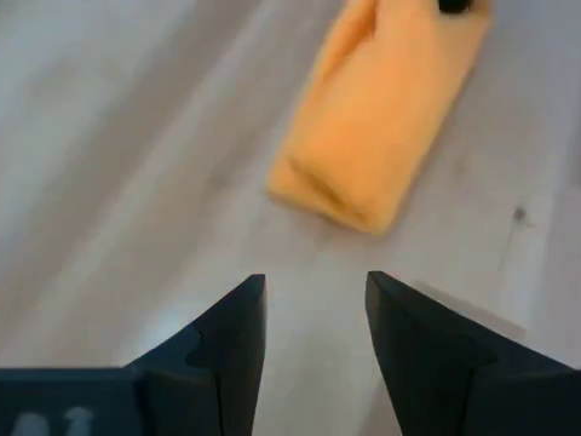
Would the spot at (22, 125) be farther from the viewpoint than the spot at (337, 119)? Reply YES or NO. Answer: YES
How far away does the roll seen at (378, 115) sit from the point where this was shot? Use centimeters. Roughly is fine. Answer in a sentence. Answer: Seen from the camera, the roll seen at (378, 115) lies at a depth of 17 cm.
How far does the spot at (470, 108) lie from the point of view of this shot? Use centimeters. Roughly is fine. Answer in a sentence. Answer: The depth of the spot at (470, 108) is 20 cm.
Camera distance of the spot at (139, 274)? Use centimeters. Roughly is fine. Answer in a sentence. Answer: From where the picture was taken, the spot at (139, 274) is about 17 cm away.
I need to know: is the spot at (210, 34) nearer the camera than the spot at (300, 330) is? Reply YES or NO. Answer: NO
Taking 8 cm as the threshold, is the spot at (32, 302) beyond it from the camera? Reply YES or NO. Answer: YES
